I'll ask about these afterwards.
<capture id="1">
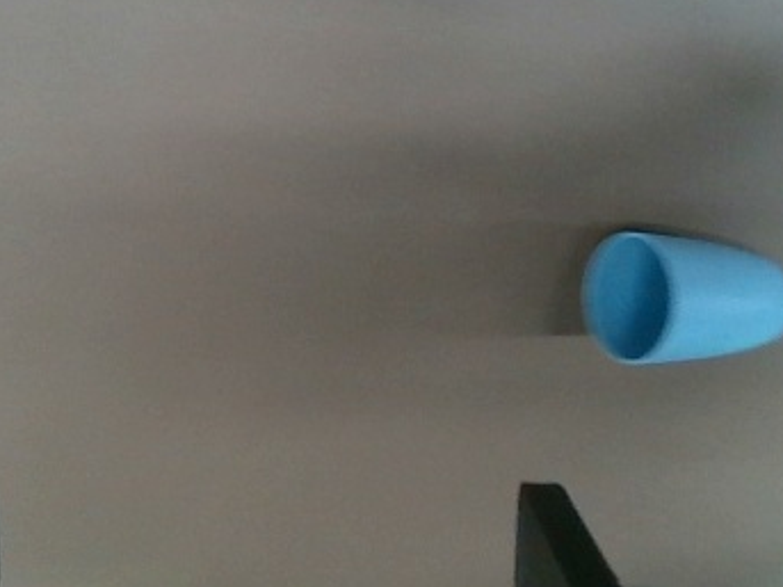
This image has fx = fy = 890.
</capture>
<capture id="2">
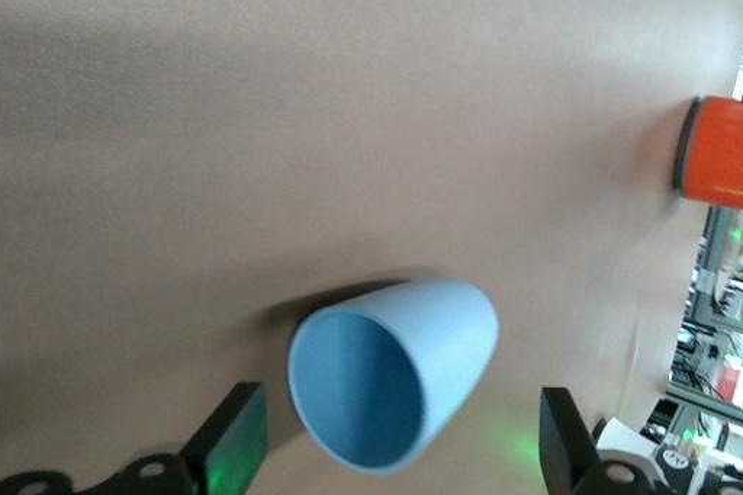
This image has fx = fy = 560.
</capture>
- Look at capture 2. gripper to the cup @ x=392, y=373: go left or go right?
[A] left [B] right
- A
